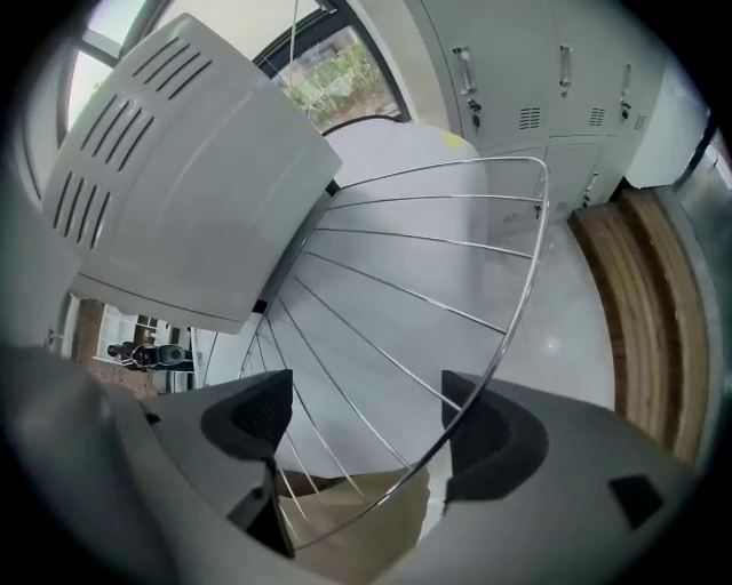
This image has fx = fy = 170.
How far from the camera would you say the surface at column 420, row 168 is? I need it in m. Number only.
=> 0.151
How far is the surface at column 418, row 151 located from the surface at column 284, row 288? I need it in m. Number only.
=> 0.232
Along the viewing direction, how far away is the surface at column 326, row 344? I need it in m. Number only.
=> 0.151
Find the depth of the surface at column 418, row 151. I need it in m. Number only.
=> 0.168
How long would a straight line from the surface at column 214, row 232 to the surface at column 420, row 168 be? I need it in m. Number only.
=> 0.207
Let me know the depth of the surface at column 365, row 162. I need it in m. Number only.
=> 0.204
I'd like to know the distance between the surface at column 326, row 344 and the surface at column 365, row 162. I need it in m. Number only.
=> 0.231
I'd like the distance from the camera to the surface at column 214, row 232. I need it in m. Number only.
=> 0.122
